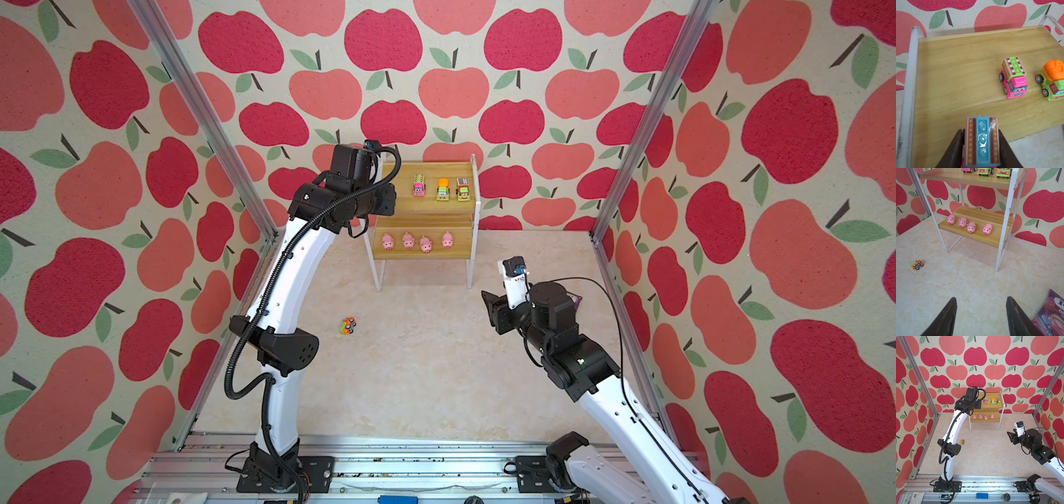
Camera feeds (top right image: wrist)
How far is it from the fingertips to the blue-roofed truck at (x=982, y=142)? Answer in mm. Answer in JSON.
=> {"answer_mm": 23}
